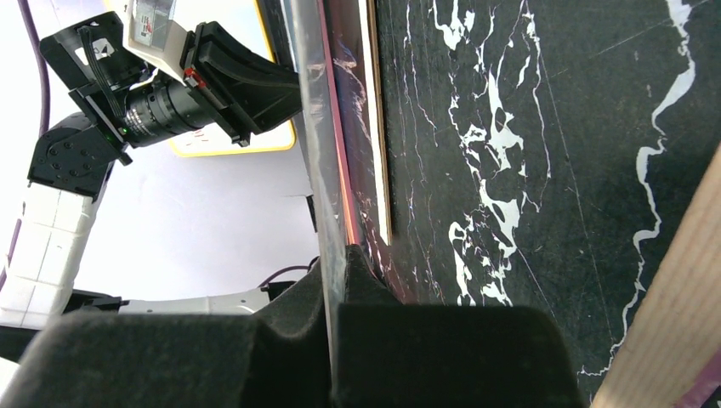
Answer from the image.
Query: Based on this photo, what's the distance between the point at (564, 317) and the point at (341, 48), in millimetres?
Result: 247 mm
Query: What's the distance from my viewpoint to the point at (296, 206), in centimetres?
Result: 84 cm
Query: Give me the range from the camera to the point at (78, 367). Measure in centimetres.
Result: 3 cm
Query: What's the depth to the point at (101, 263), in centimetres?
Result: 75 cm
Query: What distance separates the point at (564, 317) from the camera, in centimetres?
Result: 15 cm
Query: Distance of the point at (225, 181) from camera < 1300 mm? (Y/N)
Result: Y
